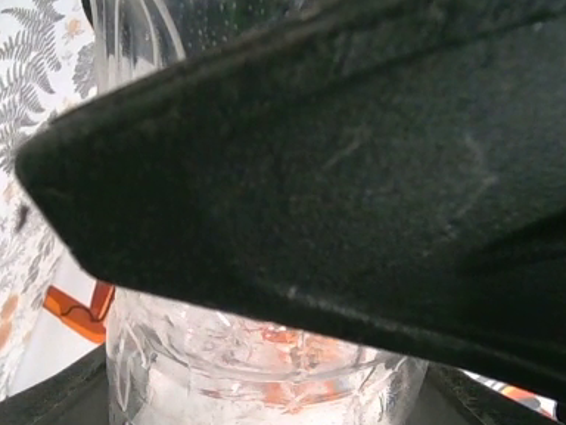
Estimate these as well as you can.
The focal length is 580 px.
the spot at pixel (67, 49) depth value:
20.0 inches
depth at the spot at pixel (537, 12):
1.6 inches
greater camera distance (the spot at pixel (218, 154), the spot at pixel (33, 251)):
the spot at pixel (33, 251)
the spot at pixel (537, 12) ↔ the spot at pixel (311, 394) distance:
3.1 inches
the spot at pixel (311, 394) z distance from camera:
4.1 inches
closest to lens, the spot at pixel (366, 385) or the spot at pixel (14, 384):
the spot at pixel (366, 385)
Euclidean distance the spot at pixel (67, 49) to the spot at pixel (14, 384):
17.5 inches
